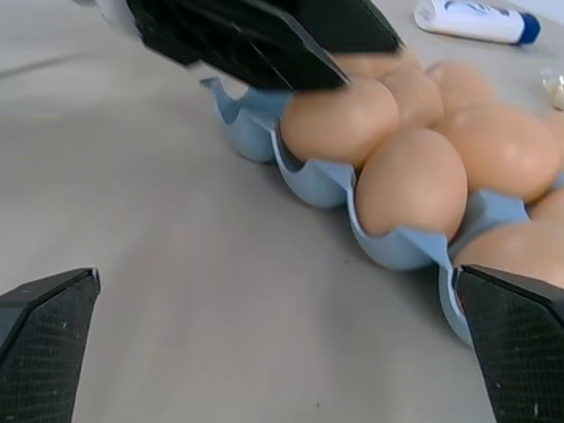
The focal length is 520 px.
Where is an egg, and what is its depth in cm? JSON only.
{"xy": [411, 184], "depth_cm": 19.1}
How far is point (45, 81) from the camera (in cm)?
29.5
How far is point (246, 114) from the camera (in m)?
0.232
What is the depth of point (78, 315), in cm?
9.2
